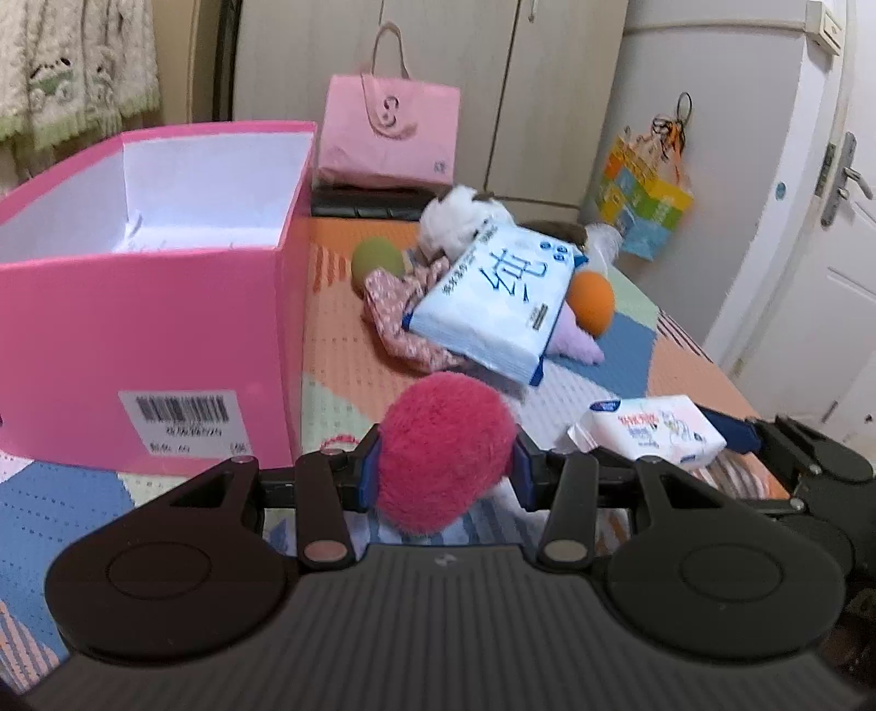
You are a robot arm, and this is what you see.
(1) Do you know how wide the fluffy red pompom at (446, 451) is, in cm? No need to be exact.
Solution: My estimate is 6 centimeters.
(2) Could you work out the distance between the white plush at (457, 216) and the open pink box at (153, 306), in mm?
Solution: Close to 252 millimeters.
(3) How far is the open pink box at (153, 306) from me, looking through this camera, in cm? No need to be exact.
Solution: Estimated at 10 centimeters.
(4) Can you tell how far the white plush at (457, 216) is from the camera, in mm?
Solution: Roughly 315 millimeters from the viewpoint.
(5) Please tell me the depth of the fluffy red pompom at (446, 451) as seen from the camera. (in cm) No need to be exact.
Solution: It's about 13 centimeters away.
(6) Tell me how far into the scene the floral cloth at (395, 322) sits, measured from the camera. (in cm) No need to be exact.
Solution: 23 centimeters.
